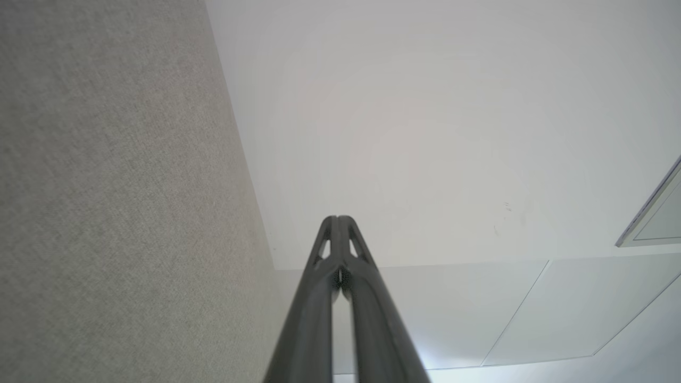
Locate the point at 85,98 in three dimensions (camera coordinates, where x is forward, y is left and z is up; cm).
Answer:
(14.9, 15.3, 5.1)

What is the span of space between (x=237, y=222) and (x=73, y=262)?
0.742 ft

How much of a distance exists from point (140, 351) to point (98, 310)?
55 millimetres

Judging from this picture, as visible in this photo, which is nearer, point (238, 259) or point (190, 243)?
point (190, 243)

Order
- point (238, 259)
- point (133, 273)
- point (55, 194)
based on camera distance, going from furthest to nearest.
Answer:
point (238, 259) → point (133, 273) → point (55, 194)

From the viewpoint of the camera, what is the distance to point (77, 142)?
5.64 inches

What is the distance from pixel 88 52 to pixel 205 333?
10.50 inches

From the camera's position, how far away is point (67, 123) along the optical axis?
0.453 feet

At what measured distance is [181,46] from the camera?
25.4 cm

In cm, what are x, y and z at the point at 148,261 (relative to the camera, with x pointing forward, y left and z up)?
(19.1, 14.4, -5.9)

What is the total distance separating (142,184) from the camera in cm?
19.1

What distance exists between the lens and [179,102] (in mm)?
244

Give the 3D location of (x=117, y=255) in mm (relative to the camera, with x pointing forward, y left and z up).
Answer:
(166, 146, -48)

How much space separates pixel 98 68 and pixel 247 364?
408 mm

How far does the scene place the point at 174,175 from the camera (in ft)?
0.753

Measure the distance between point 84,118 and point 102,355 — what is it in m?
0.148

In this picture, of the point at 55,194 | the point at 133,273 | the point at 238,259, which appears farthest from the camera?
the point at 238,259

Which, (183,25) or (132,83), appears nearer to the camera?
(132,83)

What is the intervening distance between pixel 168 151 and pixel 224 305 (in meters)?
0.198

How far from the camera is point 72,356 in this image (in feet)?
0.447

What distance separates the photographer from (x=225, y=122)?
35.0cm

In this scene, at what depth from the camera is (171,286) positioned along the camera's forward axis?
8.51 inches

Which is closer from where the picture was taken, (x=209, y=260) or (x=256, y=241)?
(x=209, y=260)
